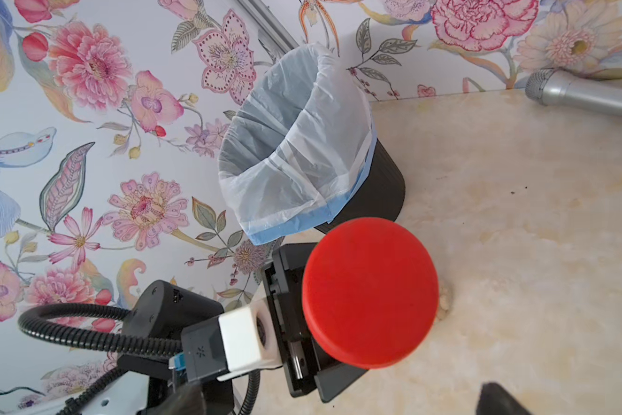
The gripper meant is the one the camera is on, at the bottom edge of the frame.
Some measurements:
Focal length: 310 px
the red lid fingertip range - 6 cm.
